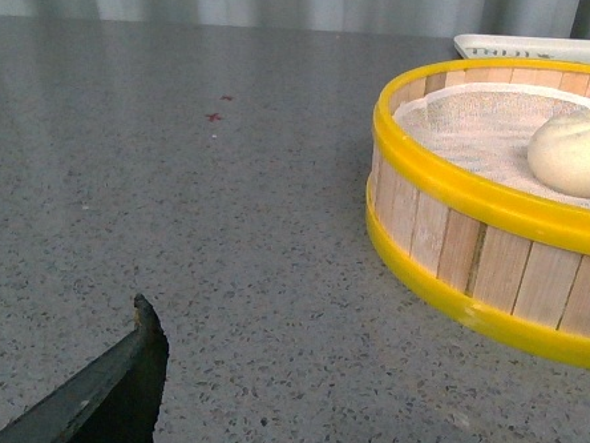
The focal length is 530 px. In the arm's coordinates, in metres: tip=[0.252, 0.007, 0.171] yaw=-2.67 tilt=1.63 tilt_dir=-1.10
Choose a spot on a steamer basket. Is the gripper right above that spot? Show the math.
Steamer basket: pixel (509, 266)
Going straight down, the gripper lands: below the image
Offset right in the image ≈ 0.059 m
Offset up in the image ≈ 0.096 m
Image right, in the arm's axes = (cos(yaw), sin(yaw)) = (cos(-2.67), sin(-2.67)) = (-0.891, -0.454)
Image up, in the arm's axes = (-sin(yaw), cos(yaw)) = (0.454, -0.891)
Move = offset right × image right + offset up × image up = 0.059 × (-0.891, -0.454) + 0.096 × (0.454, -0.891) = (-0.009, -0.112) m
New position = tip + move = (0.252, 0.007) + (-0.009, -0.112) = (0.243, -0.105) m
Length of the move = √((-0.009)² + (-0.112)²) = 0.112 m
Lined up (within 0.02 m)? 0.112 ≥ 0.02, so no
